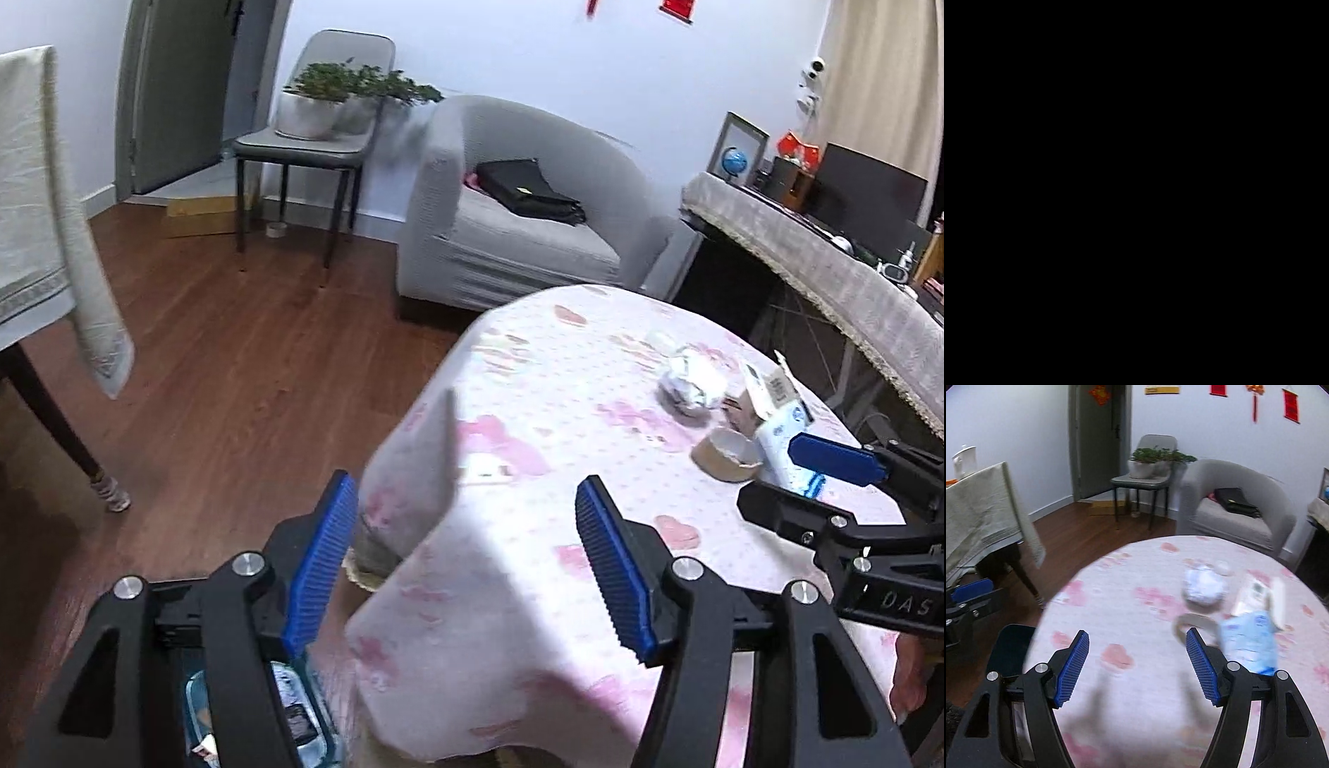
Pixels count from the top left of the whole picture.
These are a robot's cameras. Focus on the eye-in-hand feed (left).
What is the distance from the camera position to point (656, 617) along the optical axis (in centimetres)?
6.9

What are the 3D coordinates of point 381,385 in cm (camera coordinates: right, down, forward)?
(-21.2, 0.6, 101.4)

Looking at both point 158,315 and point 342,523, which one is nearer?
point 342,523

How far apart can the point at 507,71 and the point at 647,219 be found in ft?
2.624

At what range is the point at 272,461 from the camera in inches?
30.09

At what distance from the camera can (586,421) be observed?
26.0cm

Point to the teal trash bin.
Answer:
(299,713)

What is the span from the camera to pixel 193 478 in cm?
67.4

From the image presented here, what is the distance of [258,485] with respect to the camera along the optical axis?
716 millimetres

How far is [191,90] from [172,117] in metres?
0.216

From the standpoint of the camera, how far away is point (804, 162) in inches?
49.27

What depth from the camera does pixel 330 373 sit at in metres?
0.999

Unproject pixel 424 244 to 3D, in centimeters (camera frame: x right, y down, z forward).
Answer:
(-12.1, -35.1, 105.9)

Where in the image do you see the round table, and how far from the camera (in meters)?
(524, 607), 0.160 meters

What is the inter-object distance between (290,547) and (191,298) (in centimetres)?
130.2

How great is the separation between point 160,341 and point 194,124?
1.801m

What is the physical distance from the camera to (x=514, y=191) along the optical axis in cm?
117.5

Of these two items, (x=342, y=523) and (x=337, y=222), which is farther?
(x=337, y=222)

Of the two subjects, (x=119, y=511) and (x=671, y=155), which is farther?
(x=671, y=155)
